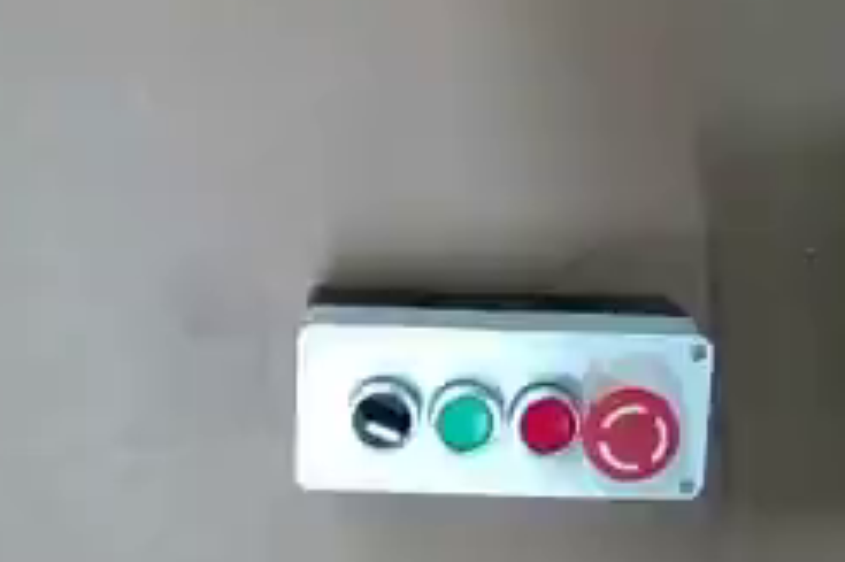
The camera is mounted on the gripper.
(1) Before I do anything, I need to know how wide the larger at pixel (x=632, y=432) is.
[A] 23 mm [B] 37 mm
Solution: B
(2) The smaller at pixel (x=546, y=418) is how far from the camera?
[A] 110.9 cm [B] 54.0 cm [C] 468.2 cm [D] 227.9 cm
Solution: B
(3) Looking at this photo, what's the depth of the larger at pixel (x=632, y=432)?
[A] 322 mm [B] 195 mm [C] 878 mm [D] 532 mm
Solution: D
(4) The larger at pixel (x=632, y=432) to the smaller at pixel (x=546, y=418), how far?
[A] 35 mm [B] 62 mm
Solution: A
